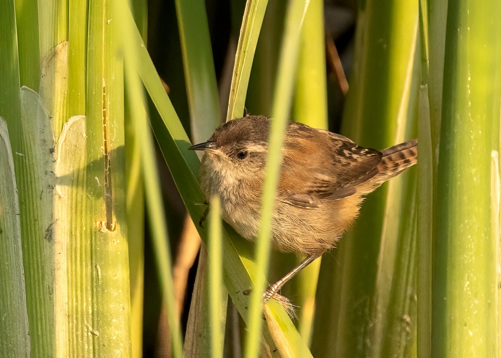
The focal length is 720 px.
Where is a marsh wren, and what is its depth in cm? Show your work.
Pixel: (301, 183)
Opposite edges: (201, 179), (413, 163)
Apparent span = √((413 − 201)² + (179 − 163)²) = 213 px
Physical span ≈ 10.0 cm
Depth = focal length × physical span / apparent span = 720 × 10.0 / 213 = 33.8 cm
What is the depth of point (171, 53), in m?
0.35
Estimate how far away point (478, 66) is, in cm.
22.1
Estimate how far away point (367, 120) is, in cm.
33.8
